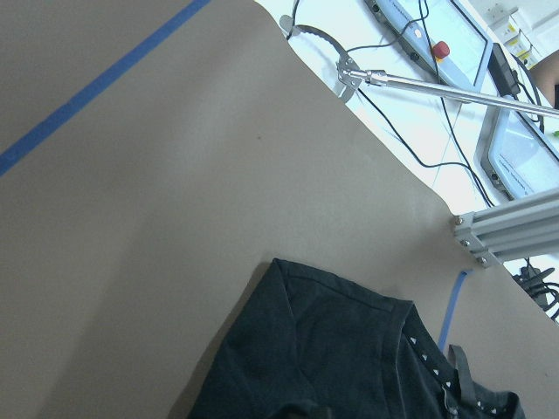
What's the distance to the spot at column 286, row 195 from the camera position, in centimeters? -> It's roughly 37.1 centimeters from the lens.
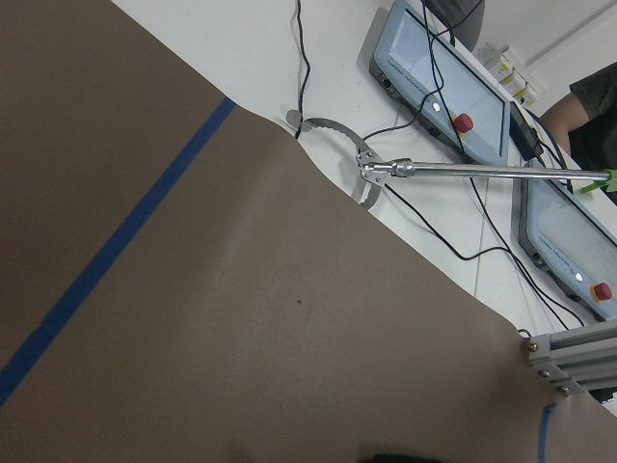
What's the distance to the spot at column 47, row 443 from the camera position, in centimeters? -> It's roughly 20.6 centimeters from the lens.
